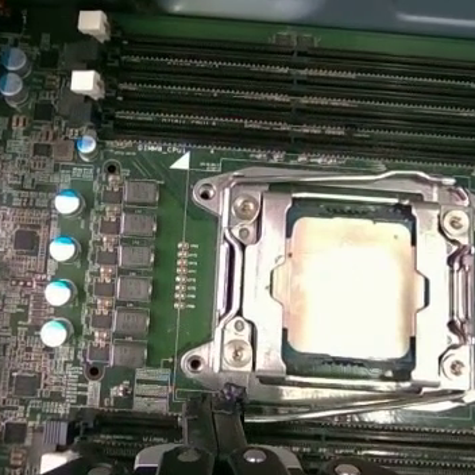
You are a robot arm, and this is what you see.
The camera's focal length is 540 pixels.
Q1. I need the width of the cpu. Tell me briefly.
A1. Roughly 4.7 cm.

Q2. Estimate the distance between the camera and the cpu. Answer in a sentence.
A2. It's 17.0 cm away.

